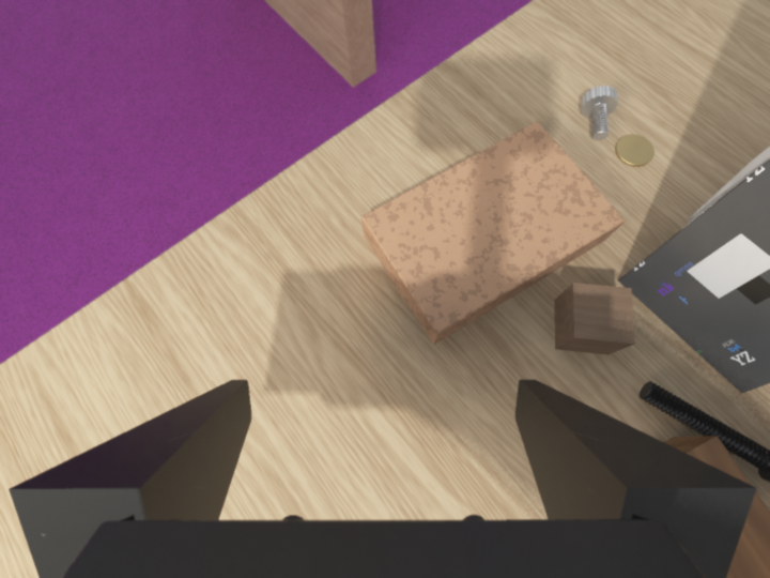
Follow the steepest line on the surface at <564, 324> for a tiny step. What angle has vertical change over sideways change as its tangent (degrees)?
90 deg

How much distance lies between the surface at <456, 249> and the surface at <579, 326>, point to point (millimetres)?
66 millimetres

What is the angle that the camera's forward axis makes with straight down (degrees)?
19 deg

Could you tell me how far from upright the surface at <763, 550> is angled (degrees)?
90 deg

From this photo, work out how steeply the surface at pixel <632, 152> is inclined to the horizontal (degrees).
0 deg

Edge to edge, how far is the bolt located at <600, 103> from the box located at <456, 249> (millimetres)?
31 millimetres

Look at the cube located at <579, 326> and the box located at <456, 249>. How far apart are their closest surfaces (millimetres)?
12 millimetres

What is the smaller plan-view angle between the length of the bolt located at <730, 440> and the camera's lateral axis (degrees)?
34 deg

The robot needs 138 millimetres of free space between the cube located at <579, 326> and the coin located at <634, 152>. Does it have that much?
no

